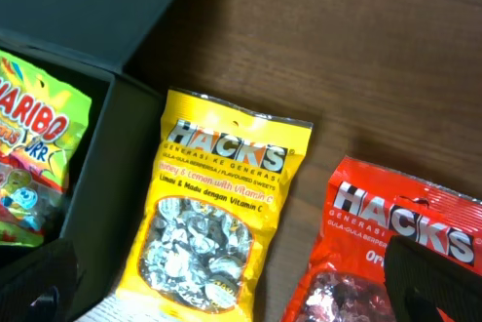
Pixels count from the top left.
Can you tell how far the red packet near x=383, y=204 is from the camera (inches)? -> 8.2 inches
How far ahead of your fingertips is the yellow bag near x=232, y=151, counting only the way the gripper faces (inches)? -> 5.3 inches
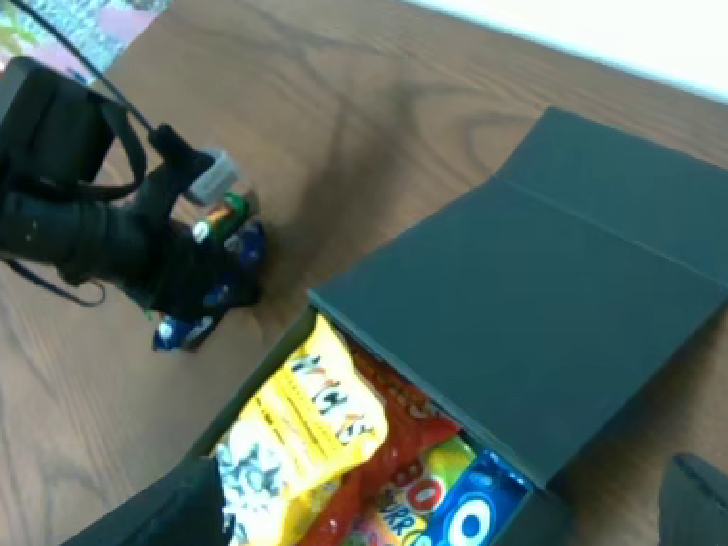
Can you tell how far the yellow bag near x=309, y=430 is from the camera (inches)? -> 14.1 inches
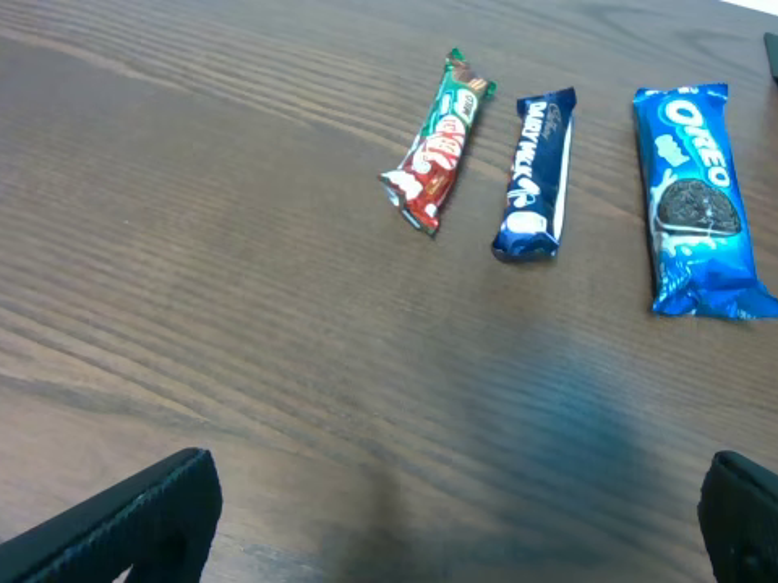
Can you tell how far the green-and-red chocolate bar near x=417, y=185 is from the camera (inches)? -> 10.4 inches
